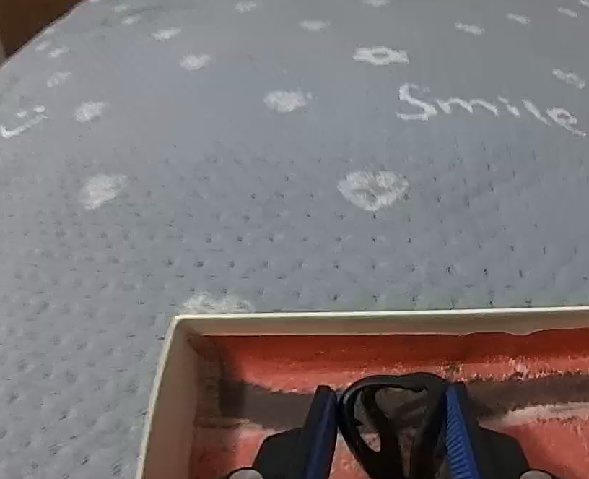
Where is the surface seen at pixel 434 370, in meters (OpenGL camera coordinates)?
(0.055, -0.052, -0.166)

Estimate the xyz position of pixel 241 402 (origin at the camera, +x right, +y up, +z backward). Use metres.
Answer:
(-0.023, -0.064, -0.170)

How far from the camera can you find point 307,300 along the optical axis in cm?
20.7

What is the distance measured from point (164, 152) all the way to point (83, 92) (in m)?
0.208

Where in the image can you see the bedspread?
(316, 152)

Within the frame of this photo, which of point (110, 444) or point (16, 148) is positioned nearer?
point (110, 444)

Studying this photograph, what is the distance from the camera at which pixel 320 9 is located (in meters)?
0.552

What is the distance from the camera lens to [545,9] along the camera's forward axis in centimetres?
58.0

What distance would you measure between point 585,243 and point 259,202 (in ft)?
0.624

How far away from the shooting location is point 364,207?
0.249 m

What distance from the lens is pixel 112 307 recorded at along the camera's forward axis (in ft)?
0.719

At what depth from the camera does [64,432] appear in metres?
0.171

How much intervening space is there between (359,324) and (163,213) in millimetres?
160

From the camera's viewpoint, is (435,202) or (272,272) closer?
(272,272)

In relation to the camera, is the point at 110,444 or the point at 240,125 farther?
the point at 240,125

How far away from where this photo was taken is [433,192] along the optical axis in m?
0.252

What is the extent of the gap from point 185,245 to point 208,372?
89 millimetres

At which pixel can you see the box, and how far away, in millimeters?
(158, 407), 142 millimeters

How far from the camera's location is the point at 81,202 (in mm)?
289
